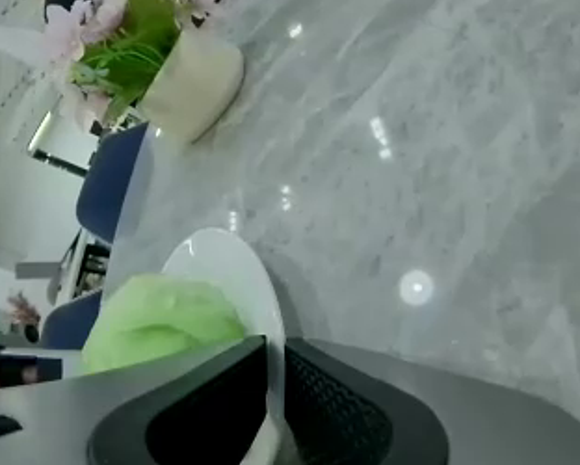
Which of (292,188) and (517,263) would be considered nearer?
(517,263)

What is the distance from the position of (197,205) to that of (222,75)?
0.13 metres

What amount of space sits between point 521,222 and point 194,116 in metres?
0.28

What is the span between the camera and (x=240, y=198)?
0.20 metres

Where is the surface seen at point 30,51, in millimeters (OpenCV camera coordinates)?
(-2424, -1646, 1714)

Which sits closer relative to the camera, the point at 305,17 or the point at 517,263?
the point at 517,263

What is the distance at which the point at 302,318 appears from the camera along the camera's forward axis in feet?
0.43

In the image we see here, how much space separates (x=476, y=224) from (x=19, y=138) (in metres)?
6.80

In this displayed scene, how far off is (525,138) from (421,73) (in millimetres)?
61

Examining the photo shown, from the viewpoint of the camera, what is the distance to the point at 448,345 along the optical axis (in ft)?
0.28

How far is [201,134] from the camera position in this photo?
0.29m

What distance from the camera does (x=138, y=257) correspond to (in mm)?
347

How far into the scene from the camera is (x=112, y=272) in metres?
0.45

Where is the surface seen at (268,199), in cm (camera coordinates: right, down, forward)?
(-1.3, -2.0, 17.6)

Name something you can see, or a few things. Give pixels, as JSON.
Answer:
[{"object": "cabbage", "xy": [155, 318]}]

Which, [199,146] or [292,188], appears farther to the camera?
[199,146]

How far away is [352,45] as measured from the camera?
0.16 m

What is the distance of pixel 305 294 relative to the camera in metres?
0.13
